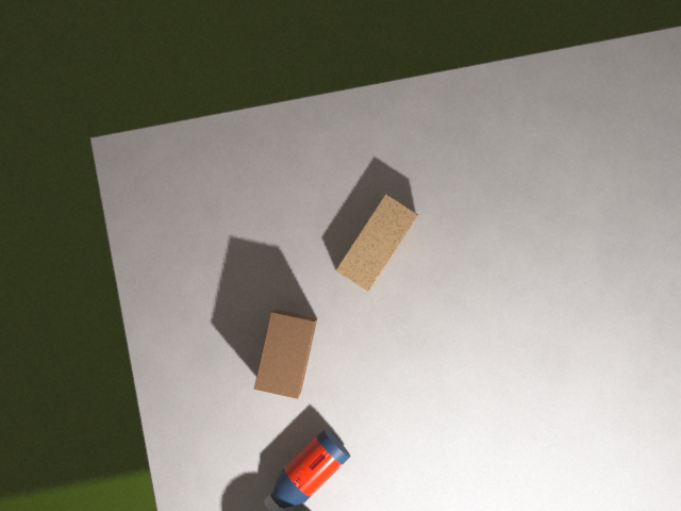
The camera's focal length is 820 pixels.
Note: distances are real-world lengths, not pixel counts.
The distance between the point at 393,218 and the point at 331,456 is 0.343 meters.
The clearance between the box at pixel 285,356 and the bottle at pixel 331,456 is 0.060 meters.
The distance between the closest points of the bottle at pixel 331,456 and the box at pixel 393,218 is 0.205 meters.
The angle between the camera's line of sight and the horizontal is 88 deg.
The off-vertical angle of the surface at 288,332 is 90 deg.
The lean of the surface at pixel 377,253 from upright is 90 deg.
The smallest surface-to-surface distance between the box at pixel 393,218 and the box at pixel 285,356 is 0.073 meters.
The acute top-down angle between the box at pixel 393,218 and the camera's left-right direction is 57 deg.
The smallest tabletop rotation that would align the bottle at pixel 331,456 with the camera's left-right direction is 45 deg.
